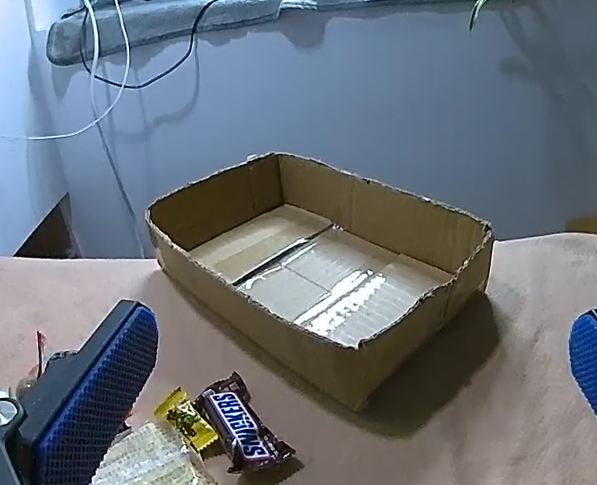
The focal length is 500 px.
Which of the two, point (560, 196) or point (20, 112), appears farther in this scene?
point (560, 196)

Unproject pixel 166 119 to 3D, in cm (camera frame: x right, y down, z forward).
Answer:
(-22.9, -20.4, 81.8)

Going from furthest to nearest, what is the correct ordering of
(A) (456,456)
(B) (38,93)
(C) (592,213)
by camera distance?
(C) (592,213) → (B) (38,93) → (A) (456,456)

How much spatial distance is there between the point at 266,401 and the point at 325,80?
0.56 metres

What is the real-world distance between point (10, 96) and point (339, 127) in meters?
0.56

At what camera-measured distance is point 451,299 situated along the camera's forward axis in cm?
32.9

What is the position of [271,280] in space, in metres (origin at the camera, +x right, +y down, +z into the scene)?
(-0.023, 0.033, 0.433)

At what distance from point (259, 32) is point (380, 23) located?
0.19 meters

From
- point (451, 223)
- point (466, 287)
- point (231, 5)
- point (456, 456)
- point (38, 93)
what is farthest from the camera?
point (38, 93)

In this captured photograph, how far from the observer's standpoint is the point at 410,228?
42.3cm

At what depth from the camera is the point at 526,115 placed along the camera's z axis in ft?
2.49

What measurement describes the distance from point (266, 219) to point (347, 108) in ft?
1.13

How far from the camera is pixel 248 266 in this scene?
44.6cm

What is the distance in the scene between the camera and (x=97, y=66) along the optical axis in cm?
76.2

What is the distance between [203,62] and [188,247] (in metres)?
0.41

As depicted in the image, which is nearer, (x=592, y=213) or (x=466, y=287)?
(x=466, y=287)

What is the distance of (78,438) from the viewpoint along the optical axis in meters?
0.08

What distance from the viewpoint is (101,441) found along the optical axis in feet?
0.29

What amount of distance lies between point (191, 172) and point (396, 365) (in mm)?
643

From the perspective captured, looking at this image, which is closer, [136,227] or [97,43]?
[97,43]

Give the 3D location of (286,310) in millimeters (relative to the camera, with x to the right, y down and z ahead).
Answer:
(-10, 55, 400)

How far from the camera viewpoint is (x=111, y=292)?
0.44 metres

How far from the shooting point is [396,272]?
0.42m
